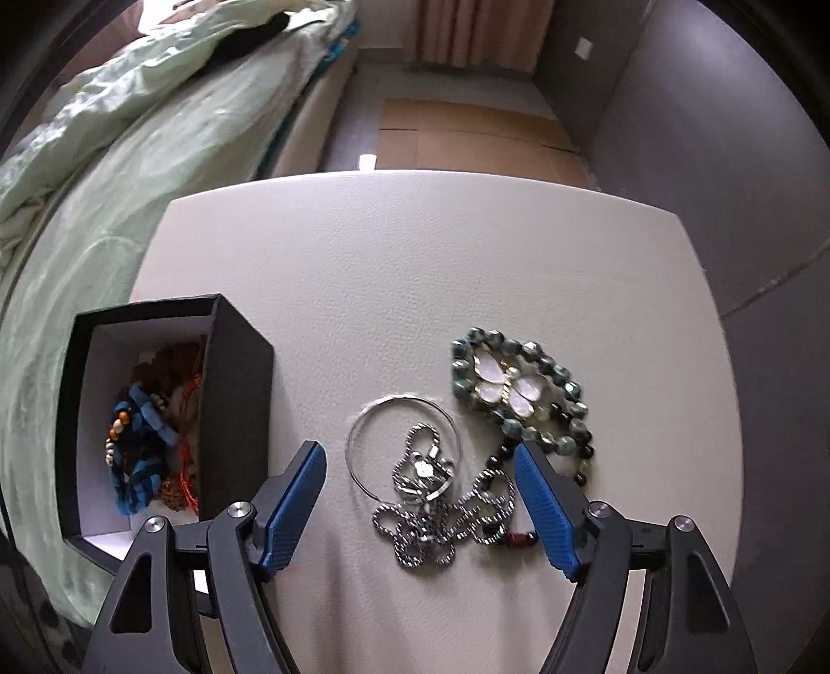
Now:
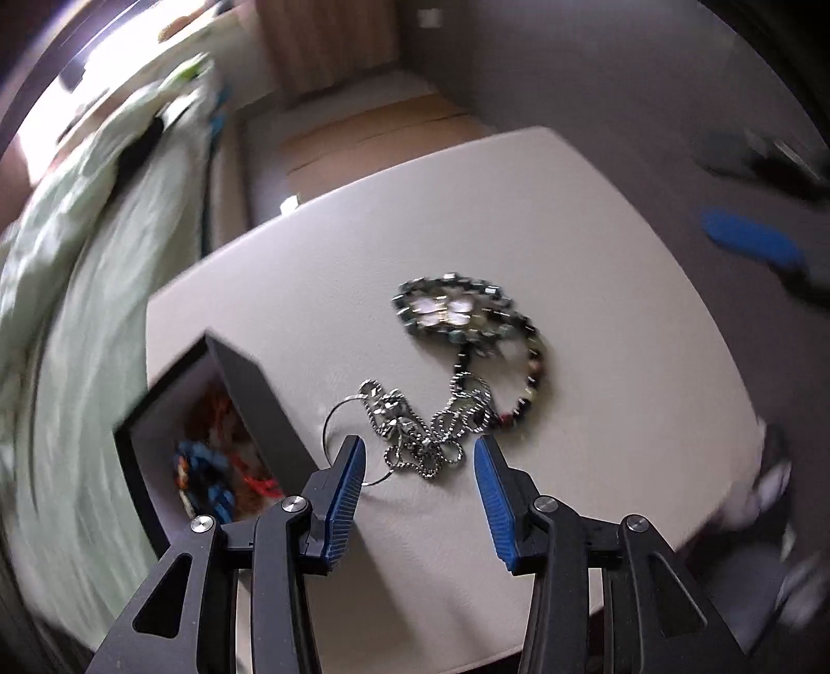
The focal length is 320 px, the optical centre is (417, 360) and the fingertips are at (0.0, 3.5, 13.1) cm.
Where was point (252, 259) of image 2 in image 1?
[309, 207]
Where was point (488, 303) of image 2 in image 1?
[560, 398]
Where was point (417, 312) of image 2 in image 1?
[479, 374]
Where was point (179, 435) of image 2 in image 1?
[140, 373]
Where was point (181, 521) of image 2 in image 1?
[100, 471]
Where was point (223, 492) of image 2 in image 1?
[151, 473]
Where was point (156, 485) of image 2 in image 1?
[91, 414]
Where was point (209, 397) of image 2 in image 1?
[196, 348]
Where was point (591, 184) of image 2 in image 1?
[696, 301]
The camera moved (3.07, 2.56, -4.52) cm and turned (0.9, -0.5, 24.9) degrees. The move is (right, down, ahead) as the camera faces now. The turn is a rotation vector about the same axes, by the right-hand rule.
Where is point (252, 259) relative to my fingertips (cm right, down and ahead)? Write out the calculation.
In image 1: (309, 207)
Lens distortion: too large to triangulate
Depth by eye ≈ 22.8 cm
Right of the camera ≈ -13.5 cm
Down from the camera ≈ -8.3 cm
From the fingertips = (right, down, depth) − fingertips = (-13.5, -8.3, 22.8) − (0.0, 3.5, 13.1) = (-13.5, -11.8, 9.7) cm
If I closed now, would that point be between the fingertips? no
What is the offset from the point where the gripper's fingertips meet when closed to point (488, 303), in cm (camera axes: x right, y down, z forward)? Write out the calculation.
In image 1: (560, 398)
Lens distortion: too large to triangulate
Depth by eye ≈ 19.1 cm
Right of the camera ≈ 4.4 cm
Down from the camera ≈ -3.5 cm
From the fingertips = (right, down, depth) − fingertips = (4.4, -3.5, 19.1) − (0.0, 3.5, 13.1) = (4.4, -7.0, 6.0) cm
If I closed now, would that point be between the fingertips? no
